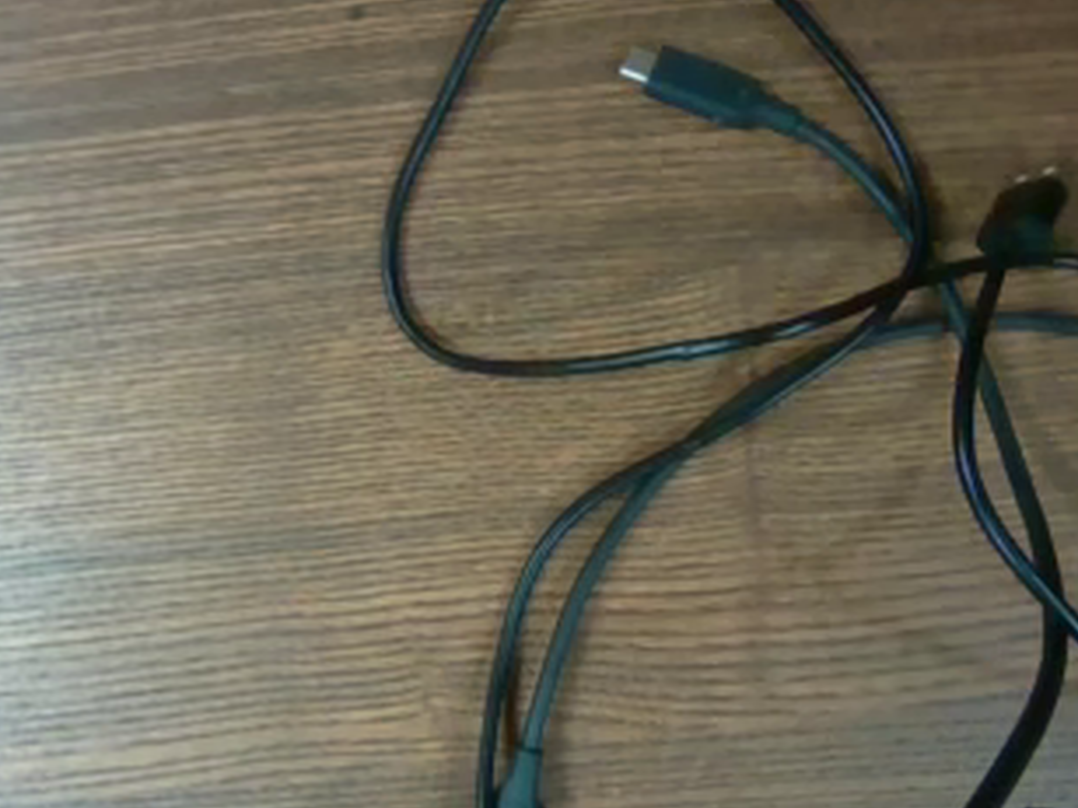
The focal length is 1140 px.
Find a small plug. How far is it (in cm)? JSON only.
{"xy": [684, 82], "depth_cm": 25.2}
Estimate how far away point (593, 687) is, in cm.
25.3
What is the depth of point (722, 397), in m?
0.26
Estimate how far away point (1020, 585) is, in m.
0.25
